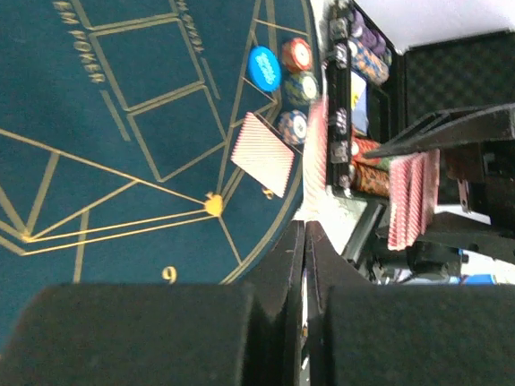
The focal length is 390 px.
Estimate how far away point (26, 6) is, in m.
0.249
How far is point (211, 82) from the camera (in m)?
0.379
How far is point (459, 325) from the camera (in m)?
0.032
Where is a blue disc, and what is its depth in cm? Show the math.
Position in the image: (264, 68)
Edges: (264, 47), (264, 91)
Apparent span = 91 - 47 = 44 px
Real span ~ 5.2 cm
Distance from the camera = focal length * real span / apparent span = 390 * 5.2 / 44 = 46.1 cm
